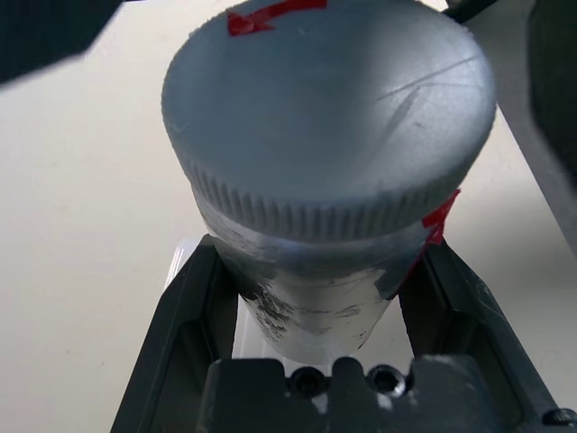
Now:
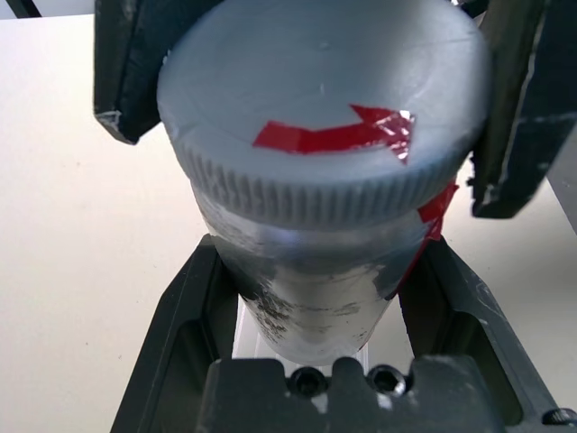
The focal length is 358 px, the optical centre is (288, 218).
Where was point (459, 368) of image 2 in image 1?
on the gripper
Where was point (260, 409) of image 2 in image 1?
on the gripper
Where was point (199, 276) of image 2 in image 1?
on the gripper
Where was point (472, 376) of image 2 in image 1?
on the gripper
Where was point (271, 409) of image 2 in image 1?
on the gripper
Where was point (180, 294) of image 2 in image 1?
on the gripper
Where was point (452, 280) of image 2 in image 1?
on the gripper
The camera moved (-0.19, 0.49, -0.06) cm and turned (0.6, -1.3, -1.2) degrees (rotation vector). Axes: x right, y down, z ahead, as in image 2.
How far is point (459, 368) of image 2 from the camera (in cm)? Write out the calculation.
Same point in image 1: it moves with the camera, so can't triangulate
Depth ≈ 6.0 cm
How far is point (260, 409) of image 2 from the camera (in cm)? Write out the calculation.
Same point in image 1: it moves with the camera, so can't triangulate
Depth ≈ 5.5 cm
